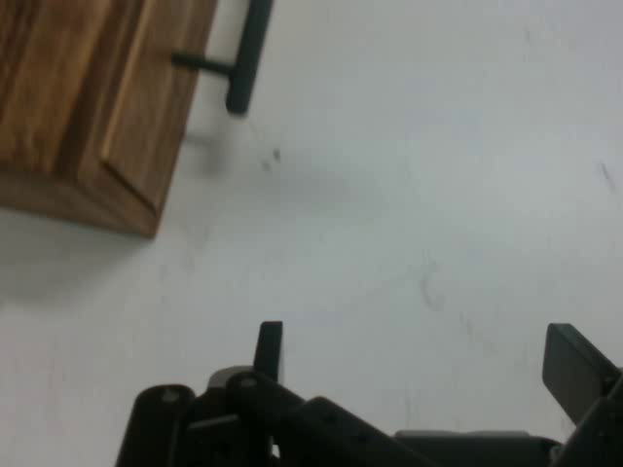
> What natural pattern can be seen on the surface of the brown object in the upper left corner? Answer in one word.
Grain
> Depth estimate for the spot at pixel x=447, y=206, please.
43.7 cm.
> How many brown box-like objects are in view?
There is one brown box-like object in view.
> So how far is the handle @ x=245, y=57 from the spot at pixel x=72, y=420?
27.3 cm.
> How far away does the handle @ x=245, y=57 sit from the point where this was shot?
38.0 cm.
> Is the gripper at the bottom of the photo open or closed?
The gripper is open.
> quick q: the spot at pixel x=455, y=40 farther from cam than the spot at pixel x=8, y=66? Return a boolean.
True
